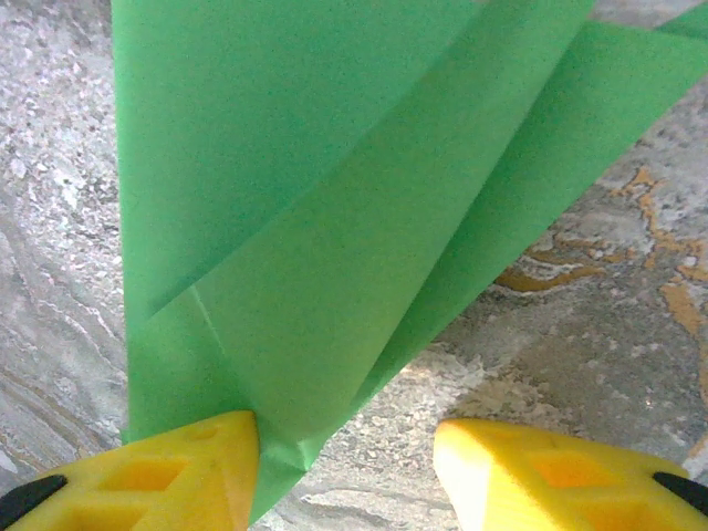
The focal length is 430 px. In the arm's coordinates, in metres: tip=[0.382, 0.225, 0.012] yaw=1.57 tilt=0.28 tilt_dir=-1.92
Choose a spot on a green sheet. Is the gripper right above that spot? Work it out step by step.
Green sheet: pixel (337, 166)
Spot straight below the gripper: (361, 426)
Offset right in the picture ≈ -0.003 m
Offset up in the picture ≈ 0.056 m
Picture right, in the arm's axes = (cos(yaw), sin(yaw)) = (cos(1.57), sin(1.57)) = (0.001, 1.000)
Picture up, in the arm's axes = (-sin(yaw), cos(yaw)) = (-1.000, 0.001)
Move = offset right × picture right + offset up × picture up = -0.003 × (0.001, 1.000) + 0.056 × (-1.000, 0.001) = (-0.056, -0.003) m
Goal = tip + move = (0.382, 0.225) + (-0.056, -0.003) = (0.326, 0.222) m
Length of the move = √((-0.056)² + (-0.003)²) = 0.056 m
Lined up (within 0.02 m)? 0.056 ≥ 0.02, so no
